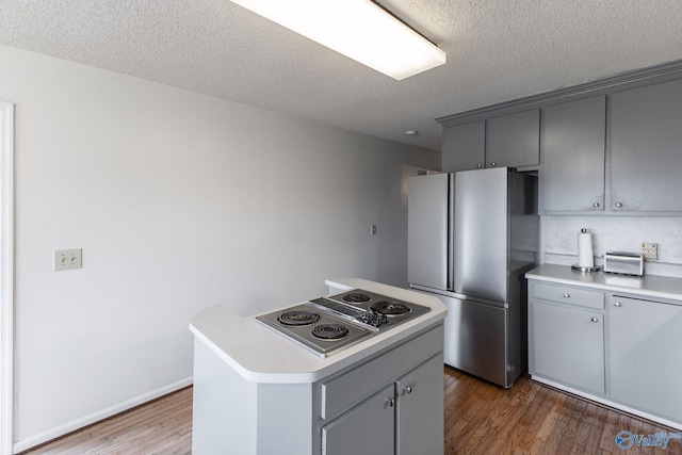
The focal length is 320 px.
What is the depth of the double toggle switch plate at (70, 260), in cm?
198.2
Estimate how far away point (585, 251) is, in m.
2.588
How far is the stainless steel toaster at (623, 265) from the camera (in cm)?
243.8
